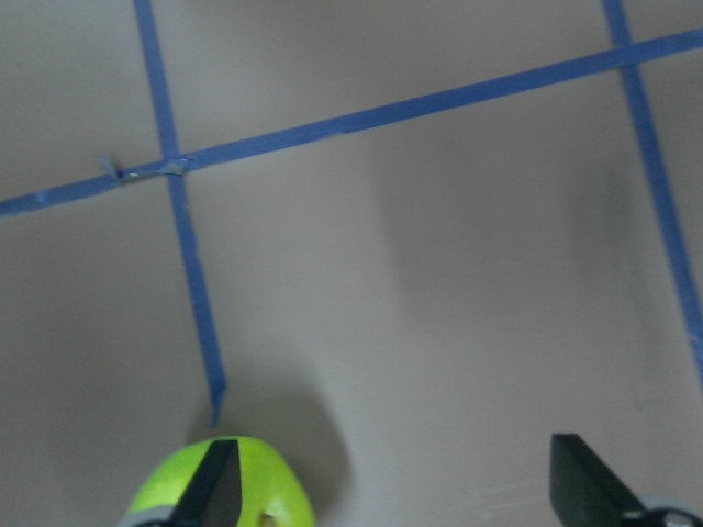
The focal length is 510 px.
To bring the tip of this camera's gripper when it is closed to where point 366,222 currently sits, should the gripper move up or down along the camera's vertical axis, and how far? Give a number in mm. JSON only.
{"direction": "up", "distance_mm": 79}

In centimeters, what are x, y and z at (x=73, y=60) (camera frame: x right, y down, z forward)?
(-15.7, -11.4, 28.5)

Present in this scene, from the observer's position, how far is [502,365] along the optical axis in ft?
0.84

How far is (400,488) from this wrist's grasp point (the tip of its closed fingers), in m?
0.12

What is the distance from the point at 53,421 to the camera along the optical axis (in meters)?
0.28

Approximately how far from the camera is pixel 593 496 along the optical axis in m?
0.12

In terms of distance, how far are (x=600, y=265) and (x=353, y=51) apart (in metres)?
0.17

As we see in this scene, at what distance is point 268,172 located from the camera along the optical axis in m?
0.27

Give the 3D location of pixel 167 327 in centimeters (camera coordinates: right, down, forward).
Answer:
(-10.0, 3.5, 27.5)

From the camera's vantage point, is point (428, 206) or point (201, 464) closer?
point (201, 464)

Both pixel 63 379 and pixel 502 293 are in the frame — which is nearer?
pixel 502 293

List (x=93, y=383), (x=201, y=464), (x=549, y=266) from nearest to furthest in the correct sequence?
1. (x=201, y=464)
2. (x=549, y=266)
3. (x=93, y=383)

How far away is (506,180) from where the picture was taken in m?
0.26

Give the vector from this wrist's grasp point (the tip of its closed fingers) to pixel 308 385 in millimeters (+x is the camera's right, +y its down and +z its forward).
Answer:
(-36, 6, 106)

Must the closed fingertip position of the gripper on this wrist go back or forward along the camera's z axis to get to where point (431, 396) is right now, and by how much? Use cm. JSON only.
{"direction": "forward", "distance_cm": 10.0}

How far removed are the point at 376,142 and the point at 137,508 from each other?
0.21 meters

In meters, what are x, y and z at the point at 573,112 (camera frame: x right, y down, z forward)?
(0.111, -0.077, 0.258)

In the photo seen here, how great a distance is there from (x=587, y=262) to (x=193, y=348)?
8.18 inches

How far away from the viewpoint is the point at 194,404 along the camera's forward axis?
0.891 feet

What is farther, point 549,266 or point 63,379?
point 63,379

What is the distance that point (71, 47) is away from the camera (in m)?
0.28

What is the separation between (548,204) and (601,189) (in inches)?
1.06

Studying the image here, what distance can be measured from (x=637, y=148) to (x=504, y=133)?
66 mm

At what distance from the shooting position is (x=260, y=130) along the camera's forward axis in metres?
0.27

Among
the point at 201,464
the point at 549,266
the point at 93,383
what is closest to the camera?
the point at 201,464

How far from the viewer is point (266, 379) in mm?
268

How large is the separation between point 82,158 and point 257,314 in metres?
0.13
